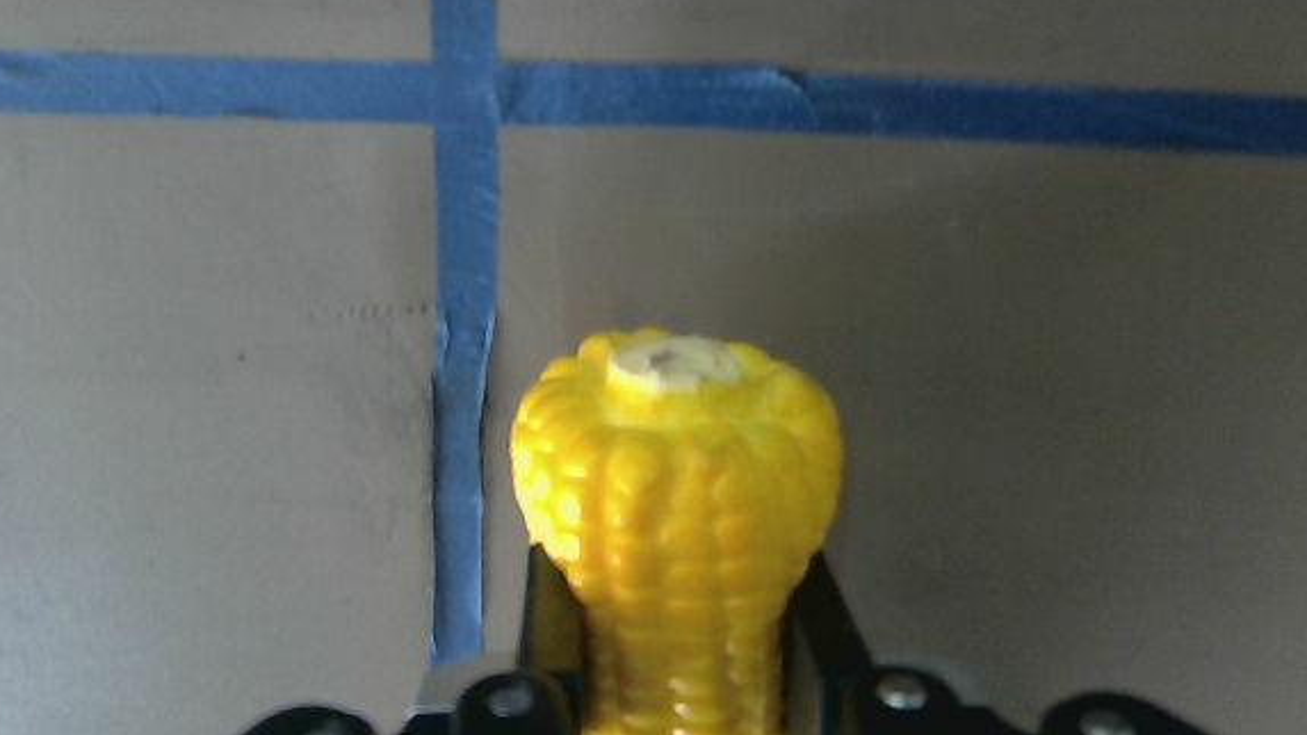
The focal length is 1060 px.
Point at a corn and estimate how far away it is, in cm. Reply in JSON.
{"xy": [678, 459], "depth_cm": 13.6}
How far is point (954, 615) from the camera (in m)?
0.196
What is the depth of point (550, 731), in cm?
10.8
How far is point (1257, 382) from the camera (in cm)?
18.1
